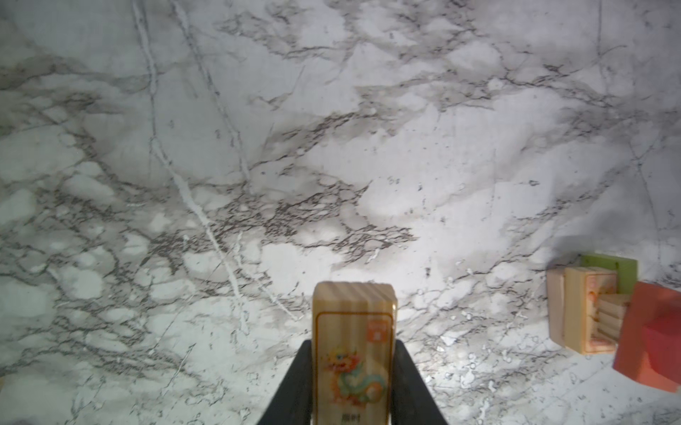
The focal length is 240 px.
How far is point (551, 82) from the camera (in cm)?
20.3
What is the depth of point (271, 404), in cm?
6.3
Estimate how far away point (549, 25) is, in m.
0.201
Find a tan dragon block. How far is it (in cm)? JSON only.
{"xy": [353, 316], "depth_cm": 8.1}
